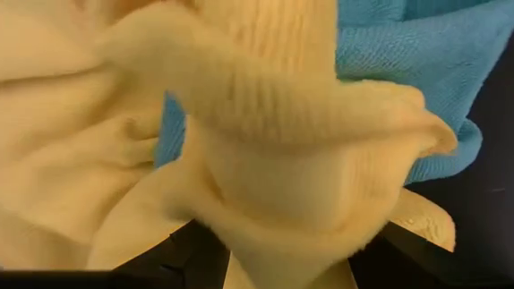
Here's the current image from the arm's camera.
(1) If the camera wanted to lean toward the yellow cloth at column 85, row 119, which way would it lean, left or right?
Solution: left
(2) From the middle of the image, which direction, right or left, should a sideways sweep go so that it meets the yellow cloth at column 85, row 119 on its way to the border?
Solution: left
